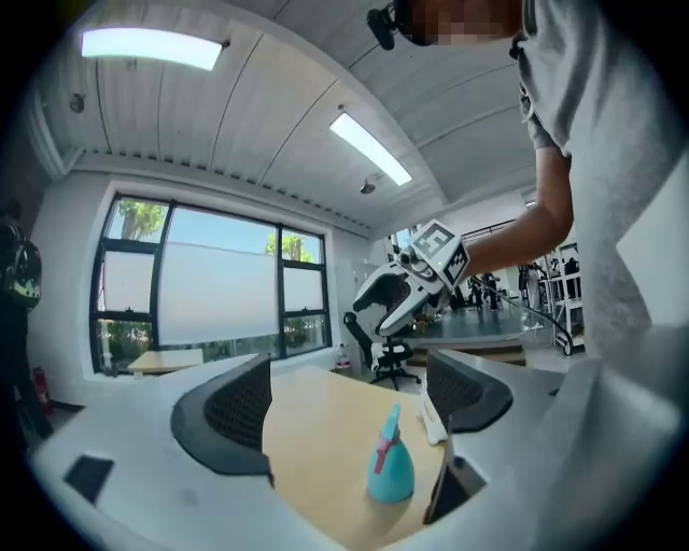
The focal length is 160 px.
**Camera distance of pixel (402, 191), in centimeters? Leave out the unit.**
255

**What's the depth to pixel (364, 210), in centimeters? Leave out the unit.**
311

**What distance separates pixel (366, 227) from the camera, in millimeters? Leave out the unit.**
3886

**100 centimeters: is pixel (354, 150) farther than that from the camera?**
Yes.

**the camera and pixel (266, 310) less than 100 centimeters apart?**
No.

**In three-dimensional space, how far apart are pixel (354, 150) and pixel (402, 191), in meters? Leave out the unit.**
1.20

